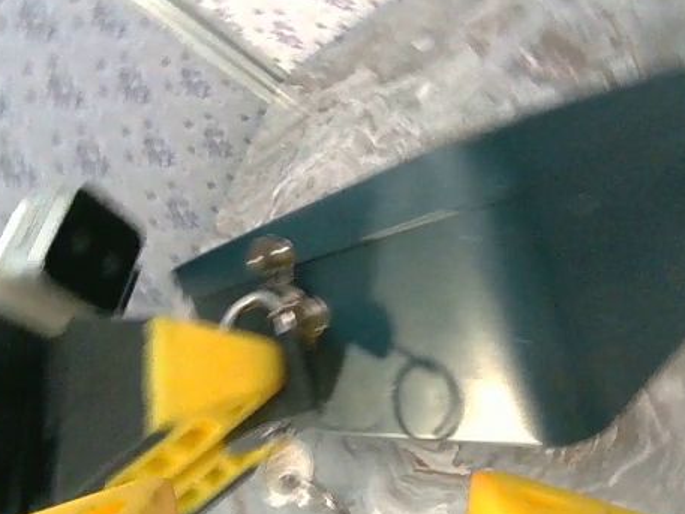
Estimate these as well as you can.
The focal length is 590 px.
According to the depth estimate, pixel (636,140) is 16.3 cm from the camera.
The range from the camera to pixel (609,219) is 15.2 cm.
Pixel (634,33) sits 31.3 cm from the camera.
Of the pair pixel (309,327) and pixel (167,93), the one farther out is pixel (167,93).
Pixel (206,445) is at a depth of 16.5 cm.
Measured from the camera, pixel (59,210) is 21.3 cm away.
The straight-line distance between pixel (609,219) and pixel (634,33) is 21.1 cm.
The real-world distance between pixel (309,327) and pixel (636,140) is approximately 10.6 cm.
